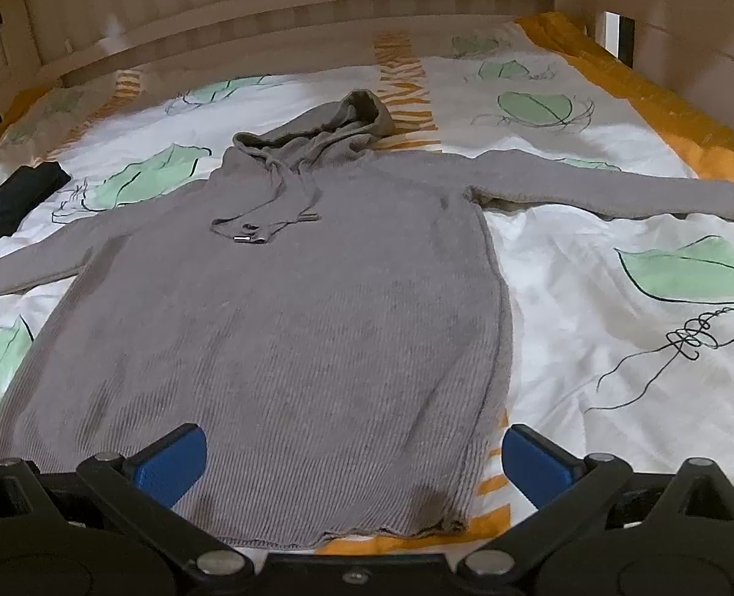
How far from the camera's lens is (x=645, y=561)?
0.157 feet

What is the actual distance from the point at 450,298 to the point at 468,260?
47mm

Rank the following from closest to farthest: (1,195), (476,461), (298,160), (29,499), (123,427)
(29,499), (476,461), (123,427), (298,160), (1,195)

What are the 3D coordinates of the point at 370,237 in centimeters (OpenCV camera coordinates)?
(0.3, -5.5, 41.2)

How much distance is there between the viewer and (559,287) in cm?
31.9

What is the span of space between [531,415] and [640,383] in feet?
0.207

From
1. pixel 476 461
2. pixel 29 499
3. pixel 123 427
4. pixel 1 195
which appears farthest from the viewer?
pixel 1 195

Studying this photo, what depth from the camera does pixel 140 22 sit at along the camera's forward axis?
1.173m

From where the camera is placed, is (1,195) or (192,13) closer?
(1,195)

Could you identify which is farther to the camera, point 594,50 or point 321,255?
point 594,50

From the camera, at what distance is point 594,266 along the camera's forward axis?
0.298 metres

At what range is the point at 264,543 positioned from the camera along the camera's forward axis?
20.8 centimetres

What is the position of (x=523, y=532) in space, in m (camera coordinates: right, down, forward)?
(0.025, 0.036, 0.061)

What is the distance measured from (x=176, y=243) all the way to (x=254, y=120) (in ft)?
1.392

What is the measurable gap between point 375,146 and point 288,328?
0.351 m

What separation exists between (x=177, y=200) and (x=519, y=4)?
117.2 centimetres

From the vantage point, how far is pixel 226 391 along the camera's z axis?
0.290 m

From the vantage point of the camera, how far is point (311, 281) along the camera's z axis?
0.372 meters

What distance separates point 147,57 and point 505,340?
4.982 ft

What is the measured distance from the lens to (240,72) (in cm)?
108.0

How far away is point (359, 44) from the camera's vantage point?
3.590 feet

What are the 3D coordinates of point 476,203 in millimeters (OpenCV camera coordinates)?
(107, -93, 432)

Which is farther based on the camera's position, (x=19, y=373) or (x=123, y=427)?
(x=19, y=373)
